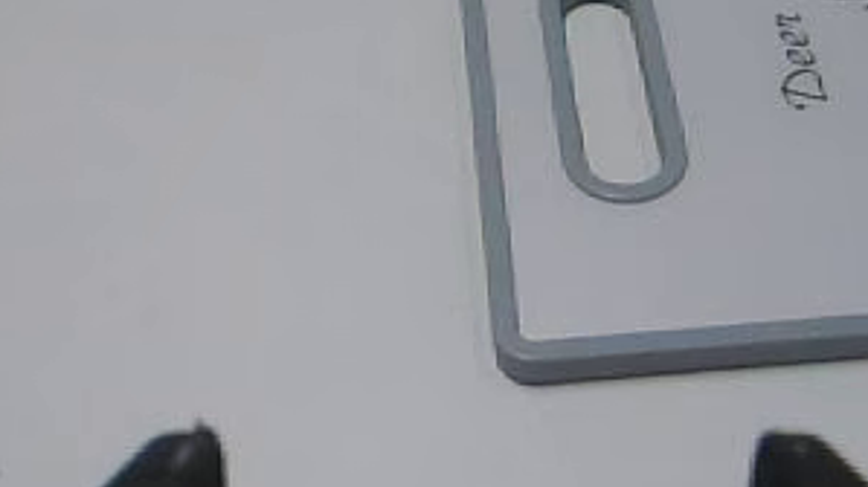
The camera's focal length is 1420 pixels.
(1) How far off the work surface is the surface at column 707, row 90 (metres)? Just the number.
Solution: 0.000
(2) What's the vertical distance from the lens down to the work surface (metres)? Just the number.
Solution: 0.349
